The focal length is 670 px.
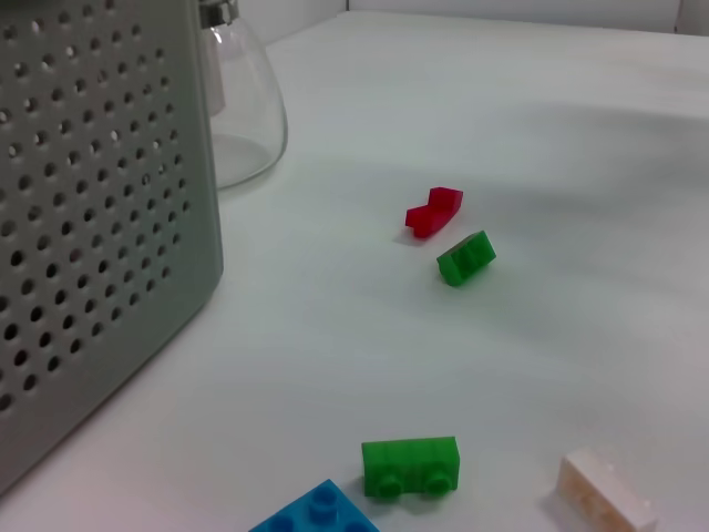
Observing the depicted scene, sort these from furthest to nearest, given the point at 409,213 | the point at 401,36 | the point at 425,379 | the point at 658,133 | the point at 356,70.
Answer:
the point at 401,36, the point at 356,70, the point at 658,133, the point at 409,213, the point at 425,379

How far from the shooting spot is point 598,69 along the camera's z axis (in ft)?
2.08

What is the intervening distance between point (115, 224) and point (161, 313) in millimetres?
50

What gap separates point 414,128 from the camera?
52.1 centimetres

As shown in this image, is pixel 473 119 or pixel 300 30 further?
pixel 300 30

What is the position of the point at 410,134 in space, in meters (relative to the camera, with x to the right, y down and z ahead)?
(0.047, -0.103, 0.510)

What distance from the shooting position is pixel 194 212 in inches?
11.30

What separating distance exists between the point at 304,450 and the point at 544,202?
0.24 meters

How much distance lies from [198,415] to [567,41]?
620 millimetres

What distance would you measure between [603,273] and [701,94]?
31.6 cm

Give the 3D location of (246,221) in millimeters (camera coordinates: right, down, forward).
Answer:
(-60, -29, 399)

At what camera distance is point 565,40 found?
72.6 cm

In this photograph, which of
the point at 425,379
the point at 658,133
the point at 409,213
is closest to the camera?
the point at 425,379

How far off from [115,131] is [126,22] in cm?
3.6

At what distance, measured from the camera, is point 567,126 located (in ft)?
1.68

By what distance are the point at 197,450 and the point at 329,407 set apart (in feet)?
0.17

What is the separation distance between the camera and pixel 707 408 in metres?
0.26

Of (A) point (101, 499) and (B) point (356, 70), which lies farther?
(B) point (356, 70)

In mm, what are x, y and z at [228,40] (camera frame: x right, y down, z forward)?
(-71, -137, 404)

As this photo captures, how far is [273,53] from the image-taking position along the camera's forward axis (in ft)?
2.35

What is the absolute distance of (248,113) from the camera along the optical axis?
42.9cm

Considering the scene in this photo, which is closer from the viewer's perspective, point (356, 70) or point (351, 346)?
point (351, 346)

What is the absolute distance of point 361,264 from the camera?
1.161 ft
